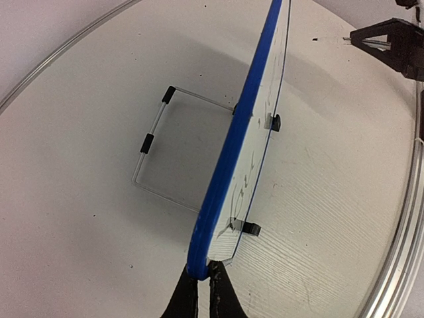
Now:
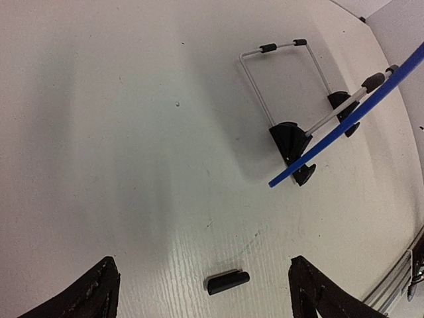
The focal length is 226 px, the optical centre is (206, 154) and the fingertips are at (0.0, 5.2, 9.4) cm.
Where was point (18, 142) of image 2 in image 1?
out of view
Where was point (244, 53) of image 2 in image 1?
[135, 174]
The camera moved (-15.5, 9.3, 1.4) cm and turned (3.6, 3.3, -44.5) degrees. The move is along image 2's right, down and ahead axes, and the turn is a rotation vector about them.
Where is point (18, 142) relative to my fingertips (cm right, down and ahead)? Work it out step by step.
In image 1: out of view, so can't triangulate
Depth ~ 15.1 cm
Right of the camera ~ -16.5 cm
Down from the camera ~ -1.1 cm
From the fingertips = (right, down, depth) - fingertips = (-16.5, -1.1, 15.1) - (0.0, 5.2, 9.4) = (-16.5, -6.3, 5.7) cm
Is that point where the fingertips would close? no
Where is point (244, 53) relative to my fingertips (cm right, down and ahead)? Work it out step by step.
In image 1: (135, 174)
Lens distortion: large, but it mostly cancels out here
Corrected for the turn = (135, 174) rotated by (-3.6, -3.3, 44.5) degrees = (123, 126)
Parallax in x = 123 - 244 = -121 px
Pixels from centre = 123 - 206 = -83 px
Depth = (focal length * move right - pixels from centre * move ahead) / parallax = (226 * (-15.5) - (-83) * 1.4) / (-121) = (-3503 - (-116.2)) / (-121) = -3386.8 / (-121) = 28.0 cm
Right of the camera ~ 5.2 cm
Down from the camera ~ -13.6 cm
From the fingertips = (right, down, depth) - fingertips = (5.2, -13.6, 28.0) - (0.0, 5.2, 9.4) = (5.2, -18.8, 18.6) cm
Is that point where the fingertips would close? no
